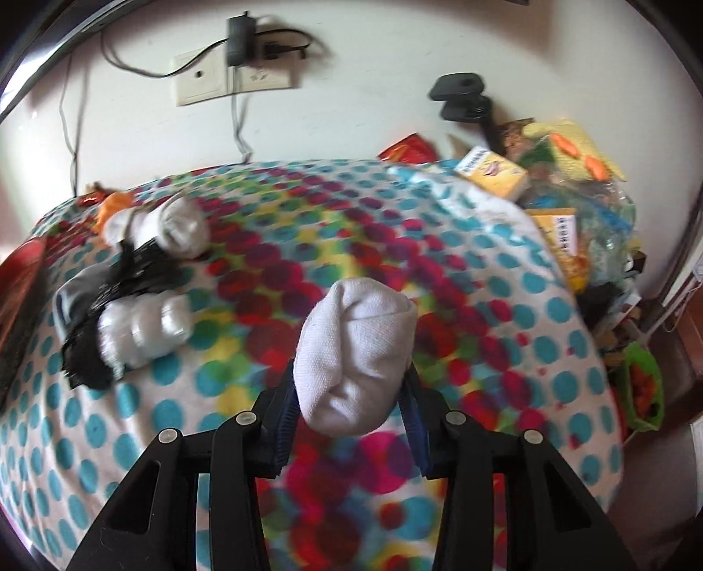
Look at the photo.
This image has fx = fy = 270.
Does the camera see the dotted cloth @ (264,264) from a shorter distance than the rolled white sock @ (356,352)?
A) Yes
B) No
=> B
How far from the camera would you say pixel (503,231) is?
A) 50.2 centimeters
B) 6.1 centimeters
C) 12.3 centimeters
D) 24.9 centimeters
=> D
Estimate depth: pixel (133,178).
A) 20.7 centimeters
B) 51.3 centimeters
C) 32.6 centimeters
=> C
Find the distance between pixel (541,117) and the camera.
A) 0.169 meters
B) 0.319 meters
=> B
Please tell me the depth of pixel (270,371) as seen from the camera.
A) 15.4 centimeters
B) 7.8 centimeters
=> A
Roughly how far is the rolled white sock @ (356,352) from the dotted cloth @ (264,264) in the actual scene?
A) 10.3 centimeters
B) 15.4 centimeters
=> B
